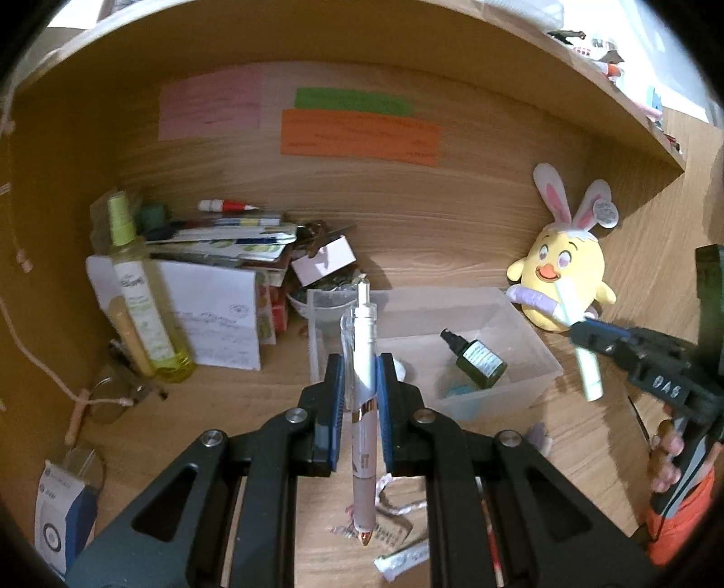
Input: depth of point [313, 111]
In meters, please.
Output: 0.291
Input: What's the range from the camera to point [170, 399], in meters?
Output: 0.243
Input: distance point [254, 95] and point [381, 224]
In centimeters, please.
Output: 25.5
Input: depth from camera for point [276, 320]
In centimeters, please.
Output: 32.7
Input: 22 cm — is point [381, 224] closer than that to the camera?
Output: No
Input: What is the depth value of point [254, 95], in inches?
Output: 10.4
